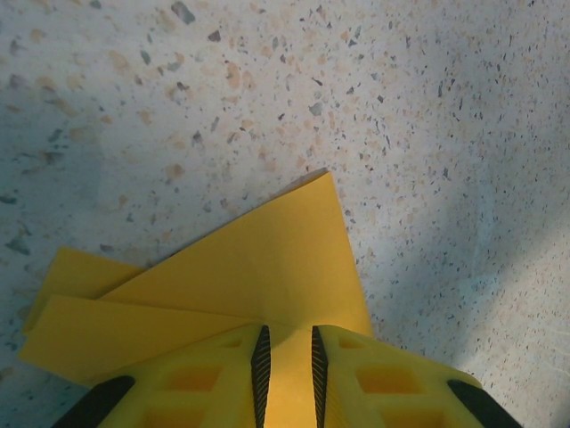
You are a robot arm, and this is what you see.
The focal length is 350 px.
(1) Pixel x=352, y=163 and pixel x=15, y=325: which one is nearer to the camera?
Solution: Pixel x=15, y=325.
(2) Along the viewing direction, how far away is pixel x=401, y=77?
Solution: Around 114 mm.
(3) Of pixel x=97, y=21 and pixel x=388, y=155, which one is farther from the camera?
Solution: Pixel x=388, y=155.
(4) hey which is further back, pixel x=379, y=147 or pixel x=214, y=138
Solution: Pixel x=379, y=147.
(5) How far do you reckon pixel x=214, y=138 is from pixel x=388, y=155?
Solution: Around 63 mm.
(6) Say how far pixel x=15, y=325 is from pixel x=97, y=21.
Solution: Around 57 mm.
